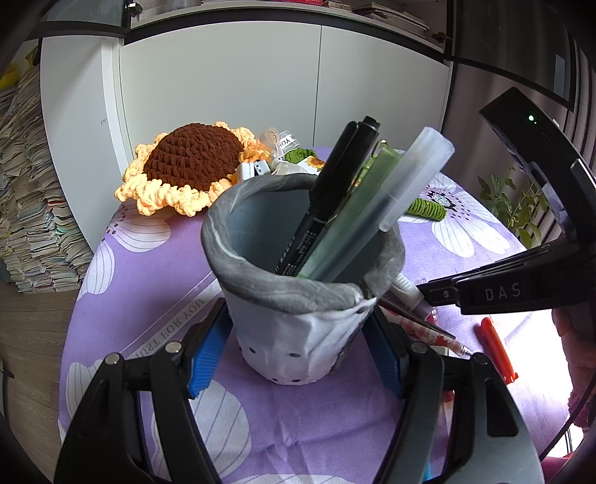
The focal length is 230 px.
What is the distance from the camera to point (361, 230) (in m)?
0.080

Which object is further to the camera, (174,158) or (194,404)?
(174,158)

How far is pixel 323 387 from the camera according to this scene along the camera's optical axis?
0.119 meters

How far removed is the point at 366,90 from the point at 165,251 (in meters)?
0.673

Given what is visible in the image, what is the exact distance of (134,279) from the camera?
0.169 metres

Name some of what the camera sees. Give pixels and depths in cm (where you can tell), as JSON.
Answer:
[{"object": "black marker", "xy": [327, 201], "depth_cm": 8.5}, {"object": "orange pen", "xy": [497, 346]}, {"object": "grey fabric pen cup", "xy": [294, 298], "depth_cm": 5.4}, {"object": "green pen", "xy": [357, 209], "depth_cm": 7.9}, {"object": "frosted clear pen", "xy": [402, 194]}]

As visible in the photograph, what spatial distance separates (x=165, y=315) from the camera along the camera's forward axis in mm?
148

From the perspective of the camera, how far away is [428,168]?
64mm

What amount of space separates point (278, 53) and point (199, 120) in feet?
0.877

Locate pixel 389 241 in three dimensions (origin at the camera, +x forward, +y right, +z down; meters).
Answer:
(0.071, 0.030, -0.001)

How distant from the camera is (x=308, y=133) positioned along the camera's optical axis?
60.8 centimetres

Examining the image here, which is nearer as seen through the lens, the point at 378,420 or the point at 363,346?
the point at 378,420

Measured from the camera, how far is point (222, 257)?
0.060 m

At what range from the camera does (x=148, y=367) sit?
0.064 metres

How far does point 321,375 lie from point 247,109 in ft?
1.965

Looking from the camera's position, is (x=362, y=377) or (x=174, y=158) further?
(x=174, y=158)

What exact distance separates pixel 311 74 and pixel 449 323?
0.624m

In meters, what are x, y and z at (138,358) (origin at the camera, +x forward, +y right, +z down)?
(0.067, -0.065, 0.047)
